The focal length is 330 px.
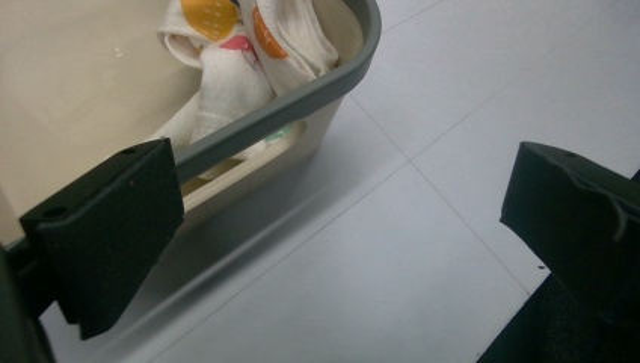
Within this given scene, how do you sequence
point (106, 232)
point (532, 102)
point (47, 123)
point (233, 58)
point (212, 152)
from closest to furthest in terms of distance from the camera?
point (106, 232) → point (212, 152) → point (233, 58) → point (47, 123) → point (532, 102)

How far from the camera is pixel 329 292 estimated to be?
178 millimetres

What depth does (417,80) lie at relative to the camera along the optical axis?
0.242 meters

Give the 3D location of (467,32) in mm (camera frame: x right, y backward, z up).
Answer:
(121, -268, 123)

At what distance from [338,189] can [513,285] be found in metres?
0.119

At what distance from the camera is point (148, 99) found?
20.2 cm

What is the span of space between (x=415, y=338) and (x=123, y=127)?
205 mm

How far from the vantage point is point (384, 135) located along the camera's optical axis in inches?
8.67

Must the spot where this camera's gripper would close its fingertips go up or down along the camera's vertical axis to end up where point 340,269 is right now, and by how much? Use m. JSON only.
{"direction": "down", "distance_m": 0.054}

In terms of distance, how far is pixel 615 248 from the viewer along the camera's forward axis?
0.060 m

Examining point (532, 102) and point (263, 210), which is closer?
point (263, 210)

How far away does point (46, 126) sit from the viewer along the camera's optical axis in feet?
0.613

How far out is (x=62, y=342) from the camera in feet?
0.503

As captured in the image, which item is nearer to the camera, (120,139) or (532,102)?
(120,139)

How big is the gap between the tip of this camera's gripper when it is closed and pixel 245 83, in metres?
0.070

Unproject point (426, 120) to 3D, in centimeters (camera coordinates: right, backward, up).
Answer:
(7.4, -23.0, 4.3)

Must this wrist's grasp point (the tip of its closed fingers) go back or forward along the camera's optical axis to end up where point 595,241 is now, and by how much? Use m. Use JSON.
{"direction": "back", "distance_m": 0.044}

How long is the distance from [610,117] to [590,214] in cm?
26.7

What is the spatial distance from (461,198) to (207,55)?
0.169 meters

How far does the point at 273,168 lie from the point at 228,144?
0.070 meters

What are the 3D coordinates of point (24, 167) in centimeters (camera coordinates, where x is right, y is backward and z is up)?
(-16.1, -17.7, 0.8)

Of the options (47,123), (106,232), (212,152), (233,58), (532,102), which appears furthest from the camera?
(532,102)

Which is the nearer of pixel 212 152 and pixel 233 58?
pixel 212 152

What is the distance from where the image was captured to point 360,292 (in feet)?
0.591

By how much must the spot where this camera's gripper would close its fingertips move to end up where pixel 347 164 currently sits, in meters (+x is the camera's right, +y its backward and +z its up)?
(0.013, -0.101, 0.007)

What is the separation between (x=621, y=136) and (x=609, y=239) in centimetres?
26.4

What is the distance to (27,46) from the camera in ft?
0.665
